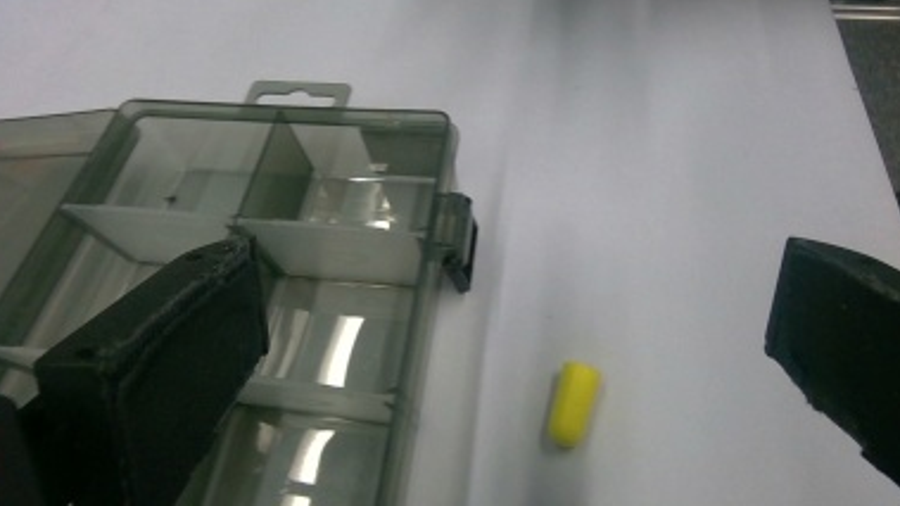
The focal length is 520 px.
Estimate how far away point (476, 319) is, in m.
0.187
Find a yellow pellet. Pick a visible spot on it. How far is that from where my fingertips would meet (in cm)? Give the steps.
Where the fingertips would meet: pixel (514, 255), depth ≈ 11.4 cm
Yellow pellet: pixel (573, 402), depth ≈ 16.0 cm
Forward = object depth - fingertip depth = 16.0 - 11.4 = 4.6 cm
Right of the fingertips ≈ 2.2 cm
Down from the fingertips ≈ 4.9 cm
Total distance = √(forward² + right² + down²) = √(4.6² + 2.2² + 4.9²) = 7.1 cm
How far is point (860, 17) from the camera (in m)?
1.162
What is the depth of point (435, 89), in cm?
24.7
